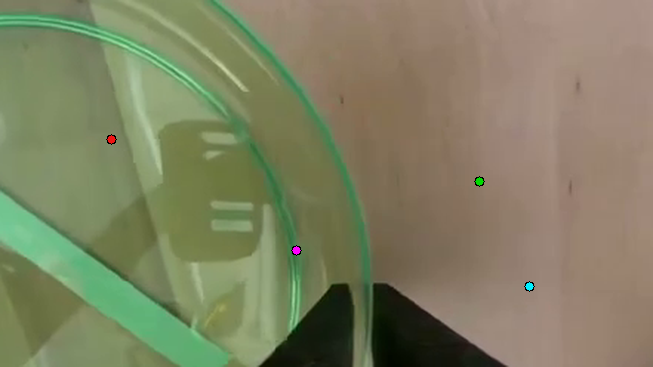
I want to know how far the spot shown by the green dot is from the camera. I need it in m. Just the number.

0.102

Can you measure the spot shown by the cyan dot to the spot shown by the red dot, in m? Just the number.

0.102

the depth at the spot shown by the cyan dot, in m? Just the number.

0.107

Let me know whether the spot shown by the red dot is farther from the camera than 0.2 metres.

No

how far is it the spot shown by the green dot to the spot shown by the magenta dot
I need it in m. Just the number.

0.045

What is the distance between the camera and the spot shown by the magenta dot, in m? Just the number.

0.115

